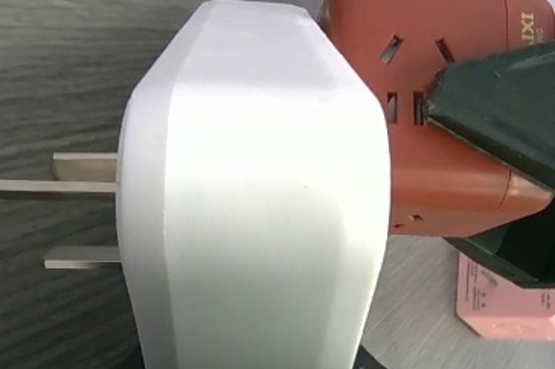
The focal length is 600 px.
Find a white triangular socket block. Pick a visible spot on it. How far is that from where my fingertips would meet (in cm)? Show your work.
Where the fingertips would meet: at (253, 326), depth ≈ 14.9 cm
White triangular socket block: at (253, 200), depth ≈ 6.8 cm
Ahead = object depth - fingertip depth = 6.8 - 14.9 = -8.1 cm
Right of the fingertips ≈ 0.2 cm
Down from the fingertips ≈ -2.4 cm
Straight-line distance = √(ahead² + right² + down²) = √((-8.1)² + 0.2² + (-2.4)²) = 8.5 cm
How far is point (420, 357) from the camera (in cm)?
32.1
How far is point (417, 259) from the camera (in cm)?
32.5
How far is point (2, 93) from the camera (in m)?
0.130
